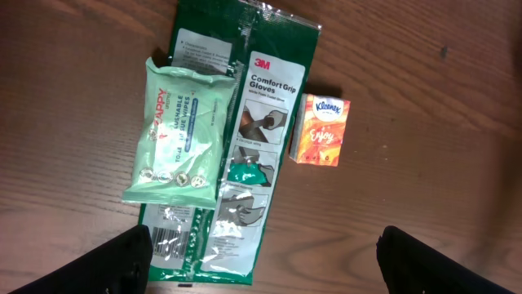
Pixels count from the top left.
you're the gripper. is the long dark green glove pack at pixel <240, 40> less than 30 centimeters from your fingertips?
Yes
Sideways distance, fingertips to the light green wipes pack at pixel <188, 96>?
6.4 centimeters left
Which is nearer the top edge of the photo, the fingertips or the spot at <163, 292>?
The fingertips
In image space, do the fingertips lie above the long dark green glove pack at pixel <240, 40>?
No
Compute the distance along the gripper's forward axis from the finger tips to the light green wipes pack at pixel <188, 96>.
15.1 centimeters
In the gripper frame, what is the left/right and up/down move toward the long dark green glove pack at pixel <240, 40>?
2.2 centimeters left, then 5.3 centimeters up
